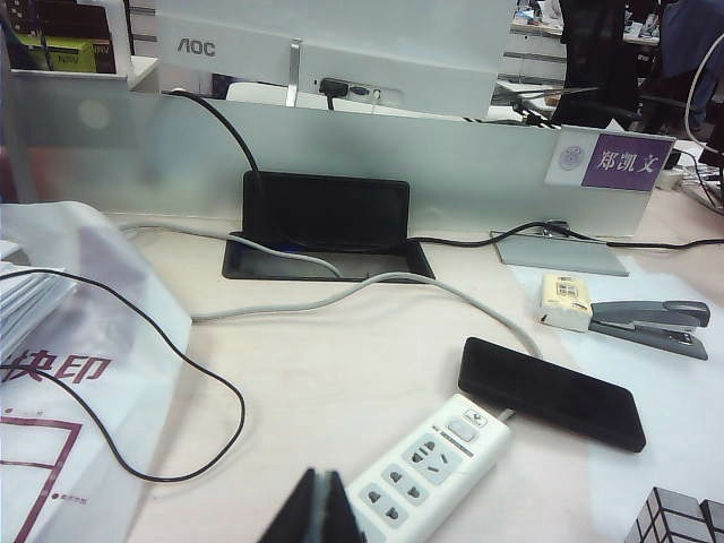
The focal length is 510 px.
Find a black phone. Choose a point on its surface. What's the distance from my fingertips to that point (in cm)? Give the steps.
Where the fingertips would meet: pixel (321, 478), depth: about 9.5 cm
Black phone: pixel (589, 406), depth: about 47.8 cm
Forward = object depth - fingertip depth = 47.8 - 9.5 = 38.3 cm
Right of the fingertips: about 21.1 cm
Down from the fingertips: about 8.6 cm
Distance = sqrt(forward^2 + right^2 + down^2) = sqrt(38.3^2 + 21.1^2 + 8.6^2) = 44.6 cm
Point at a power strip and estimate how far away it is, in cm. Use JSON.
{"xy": [413, 487], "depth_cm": 36.0}
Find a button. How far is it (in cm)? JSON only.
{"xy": [460, 429], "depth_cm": 40.9}
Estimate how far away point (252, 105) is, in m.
0.643
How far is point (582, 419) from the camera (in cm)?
46.1
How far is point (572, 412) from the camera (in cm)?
46.5
